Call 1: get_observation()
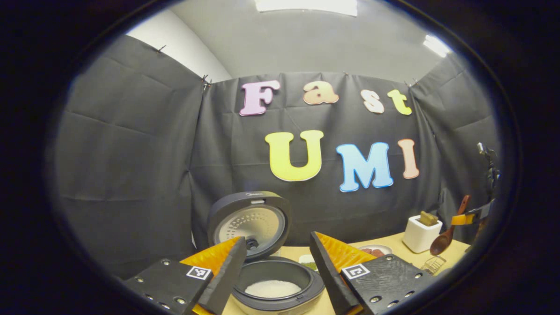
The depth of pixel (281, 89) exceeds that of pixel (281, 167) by 18 cm.
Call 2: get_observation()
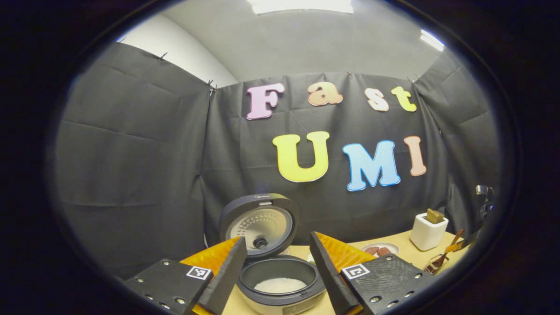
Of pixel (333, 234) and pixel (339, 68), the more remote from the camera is pixel (339, 68).
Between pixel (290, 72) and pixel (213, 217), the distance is 315 cm.
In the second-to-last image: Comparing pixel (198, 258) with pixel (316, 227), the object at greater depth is pixel (316, 227).
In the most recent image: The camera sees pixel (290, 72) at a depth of 268 cm.
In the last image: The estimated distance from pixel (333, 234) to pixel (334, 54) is 297 cm.
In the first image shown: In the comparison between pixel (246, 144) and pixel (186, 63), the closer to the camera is pixel (246, 144).
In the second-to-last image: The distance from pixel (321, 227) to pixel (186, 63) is 253 cm.
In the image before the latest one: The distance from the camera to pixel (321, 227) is 76 cm.
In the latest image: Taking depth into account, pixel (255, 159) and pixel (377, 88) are 117 cm apart.
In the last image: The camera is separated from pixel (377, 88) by 92 cm.
